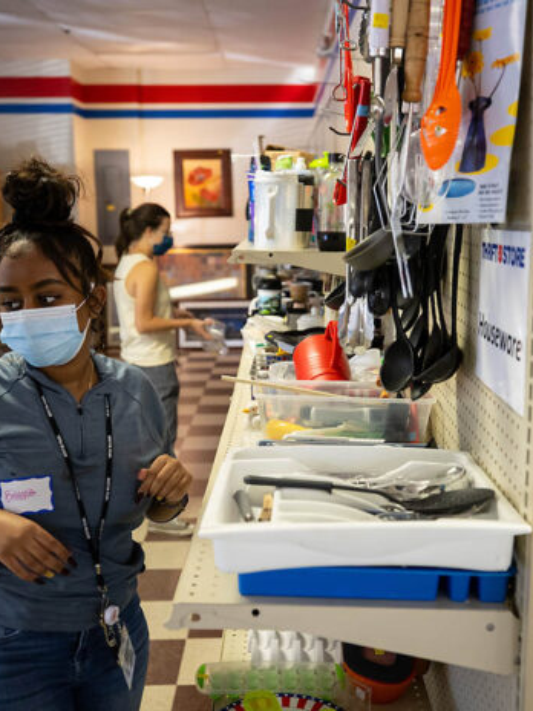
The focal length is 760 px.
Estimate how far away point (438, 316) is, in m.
1.430
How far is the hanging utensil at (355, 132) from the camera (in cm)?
167.2
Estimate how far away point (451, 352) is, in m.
1.443
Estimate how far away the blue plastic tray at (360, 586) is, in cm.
107.0
